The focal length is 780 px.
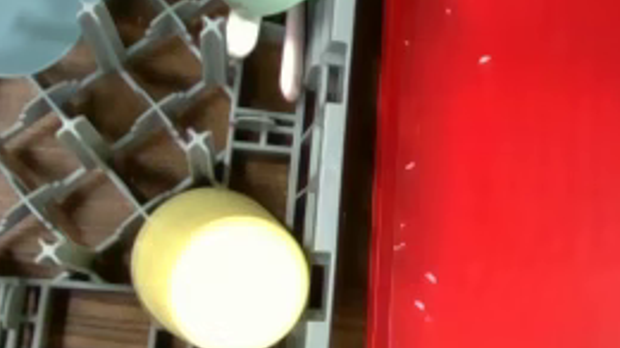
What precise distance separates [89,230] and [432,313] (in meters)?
0.185

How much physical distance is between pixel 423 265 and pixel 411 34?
137mm

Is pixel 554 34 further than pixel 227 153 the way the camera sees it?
Yes

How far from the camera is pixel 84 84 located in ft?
1.382

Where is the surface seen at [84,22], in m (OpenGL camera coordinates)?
(-0.096, 0.066, -0.358)

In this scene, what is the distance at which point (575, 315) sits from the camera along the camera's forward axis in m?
0.439

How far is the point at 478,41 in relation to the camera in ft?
1.510

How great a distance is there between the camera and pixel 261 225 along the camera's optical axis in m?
0.327

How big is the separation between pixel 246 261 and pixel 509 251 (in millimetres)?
184

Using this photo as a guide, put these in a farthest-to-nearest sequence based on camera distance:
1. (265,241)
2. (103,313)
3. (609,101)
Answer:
(609,101)
(103,313)
(265,241)

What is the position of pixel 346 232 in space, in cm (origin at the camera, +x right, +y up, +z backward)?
(2.2, -3.2, -43.6)

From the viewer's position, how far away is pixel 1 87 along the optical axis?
16.75 inches

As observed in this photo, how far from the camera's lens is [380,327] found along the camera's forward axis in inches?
16.71

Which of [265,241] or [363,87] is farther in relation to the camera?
[363,87]

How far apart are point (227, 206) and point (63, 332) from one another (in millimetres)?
126

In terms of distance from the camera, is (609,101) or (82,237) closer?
(82,237)

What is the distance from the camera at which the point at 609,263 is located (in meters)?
0.446

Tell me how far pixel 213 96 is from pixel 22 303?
0.454 feet

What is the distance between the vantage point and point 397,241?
437mm

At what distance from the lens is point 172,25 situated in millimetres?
426

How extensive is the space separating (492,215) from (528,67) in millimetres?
96

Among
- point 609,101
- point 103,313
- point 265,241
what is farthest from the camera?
point 609,101

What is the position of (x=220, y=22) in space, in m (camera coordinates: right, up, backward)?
(-0.038, 0.068, -0.359)
